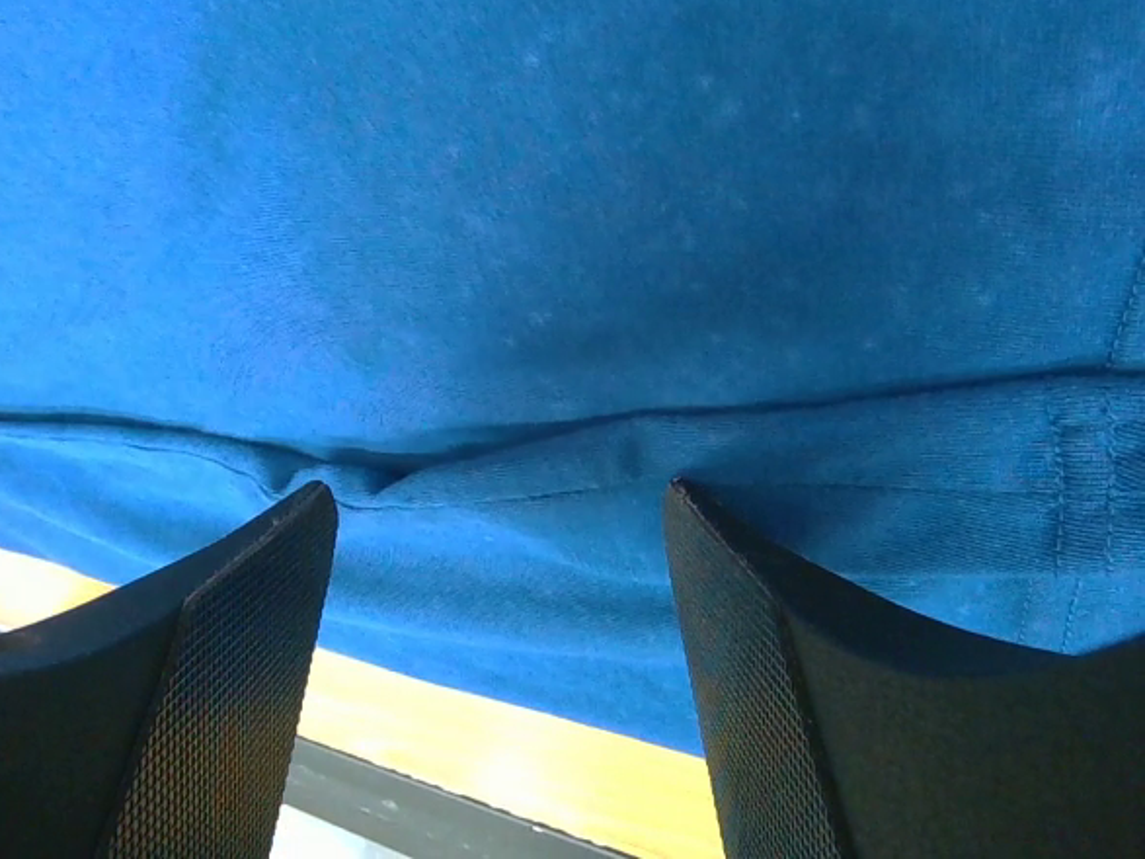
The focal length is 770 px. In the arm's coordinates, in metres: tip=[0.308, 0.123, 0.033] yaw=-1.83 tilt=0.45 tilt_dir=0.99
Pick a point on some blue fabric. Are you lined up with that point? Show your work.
Blue fabric: at (492, 229)
Spot straight below the gripper: (529, 440)
Error right in the image ≈ -0.007 m
Error up in the image ≈ 0.048 m
Image right, in the arm's axes = (cos(yaw), sin(yaw)) = (cos(-1.83), sin(-1.83)) = (-0.256, -0.967)
Image up, in the arm's axes = (-sin(yaw), cos(yaw)) = (0.967, -0.256)
Move = error right × image right + error up × image up = -0.007 × (-0.256, -0.967) + 0.048 × (0.967, -0.256) = (0.048, -0.006) m
Target = tip + move = (0.308, 0.123) + (0.048, -0.006) = (0.356, 0.117) m
Distance to move = √(0.048² + (-0.006)²) = 0.048 m
Lined up (within 0.02 m)? 0.048 ≥ 0.02, so no
